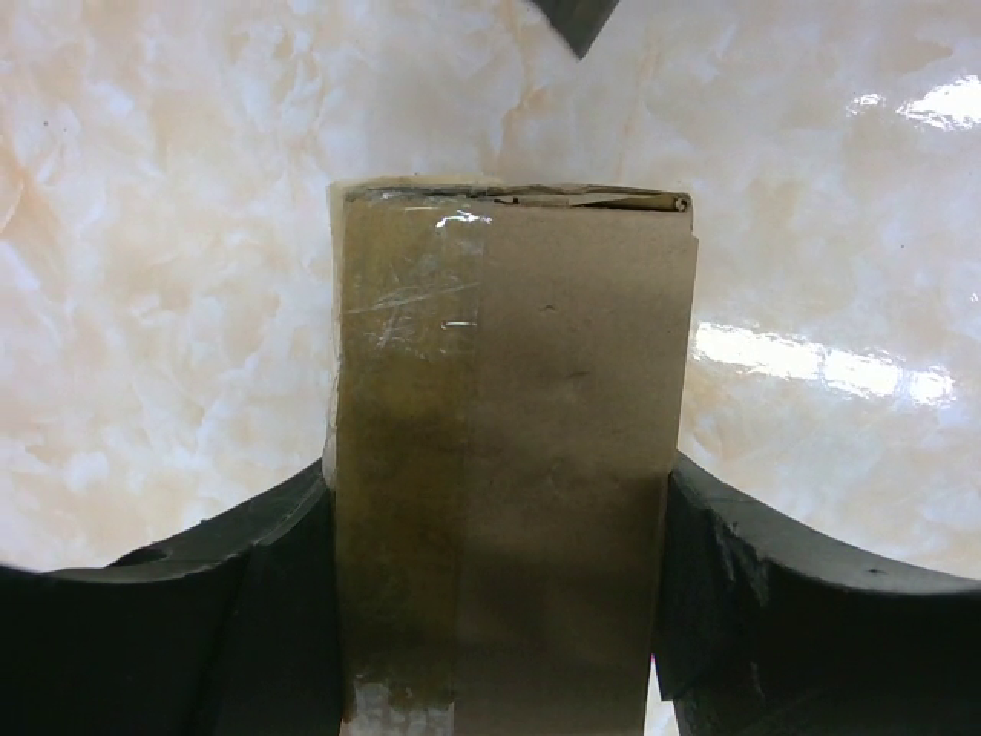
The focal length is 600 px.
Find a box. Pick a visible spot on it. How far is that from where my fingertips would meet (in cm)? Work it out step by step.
Where the fingertips would meet: pixel (502, 446), depth ≈ 14.9 cm
Box: pixel (498, 459), depth ≈ 10.6 cm
Forward = object depth - fingertip depth = 10.6 - 14.9 = -4.3 cm
Right of the fingertips ≈ -0.1 cm
Down from the fingertips ≈ -0.3 cm
Straight-line distance = √(forward² + right² + down²) = √((-4.3)² + (-0.1)² + (-0.3)²) = 4.3 cm
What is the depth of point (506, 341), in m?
0.103
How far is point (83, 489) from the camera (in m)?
0.260
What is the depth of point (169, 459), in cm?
24.8
